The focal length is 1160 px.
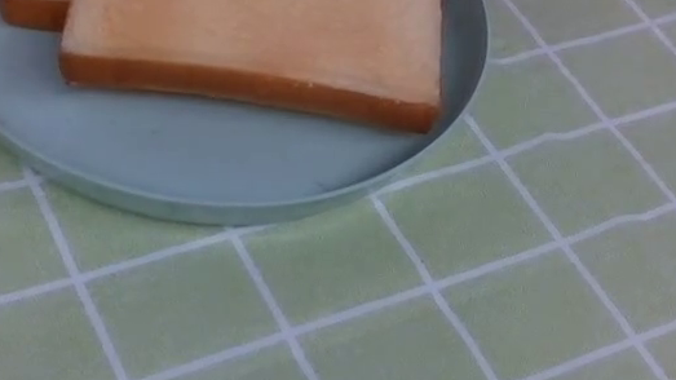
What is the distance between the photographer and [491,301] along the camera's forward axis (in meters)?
0.35

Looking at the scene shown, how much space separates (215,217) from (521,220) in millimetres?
101

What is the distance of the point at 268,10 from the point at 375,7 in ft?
0.11

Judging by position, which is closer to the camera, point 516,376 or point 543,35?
point 516,376

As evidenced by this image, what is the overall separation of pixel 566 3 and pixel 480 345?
168 mm

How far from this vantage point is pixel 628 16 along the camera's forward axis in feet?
1.50

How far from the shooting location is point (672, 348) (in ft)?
1.16

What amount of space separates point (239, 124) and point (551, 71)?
0.12 meters

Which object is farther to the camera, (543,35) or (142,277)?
(543,35)

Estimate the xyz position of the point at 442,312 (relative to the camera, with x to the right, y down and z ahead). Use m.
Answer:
(0.031, 0.036, 0.346)

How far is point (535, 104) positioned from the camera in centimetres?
41.3

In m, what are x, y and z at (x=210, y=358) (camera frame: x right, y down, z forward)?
(-0.035, 0.047, 0.320)

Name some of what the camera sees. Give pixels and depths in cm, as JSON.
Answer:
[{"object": "plate", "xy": [158, 159], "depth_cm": 35.7}]

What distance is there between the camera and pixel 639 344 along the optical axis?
1.157ft

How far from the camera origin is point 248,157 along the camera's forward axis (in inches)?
14.39

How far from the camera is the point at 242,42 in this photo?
35.9 cm

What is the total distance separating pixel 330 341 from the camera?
33.2 centimetres
